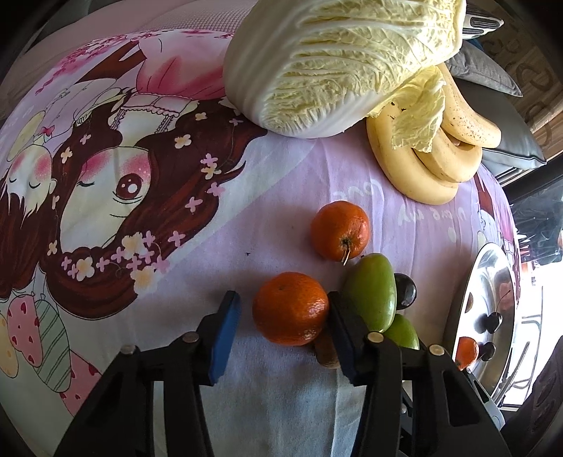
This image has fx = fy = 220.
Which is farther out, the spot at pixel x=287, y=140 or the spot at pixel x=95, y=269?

The spot at pixel x=287, y=140

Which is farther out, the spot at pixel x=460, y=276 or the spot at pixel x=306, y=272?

The spot at pixel x=460, y=276

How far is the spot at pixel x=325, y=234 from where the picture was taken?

4.7 in

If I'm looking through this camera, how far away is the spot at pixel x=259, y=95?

4.2 in

